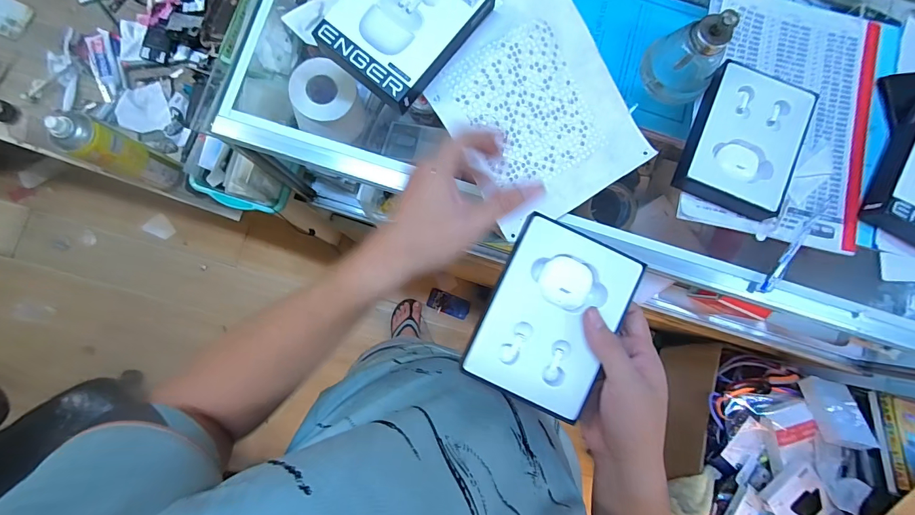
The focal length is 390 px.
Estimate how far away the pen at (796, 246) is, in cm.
45.8
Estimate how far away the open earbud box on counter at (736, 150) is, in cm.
45.2
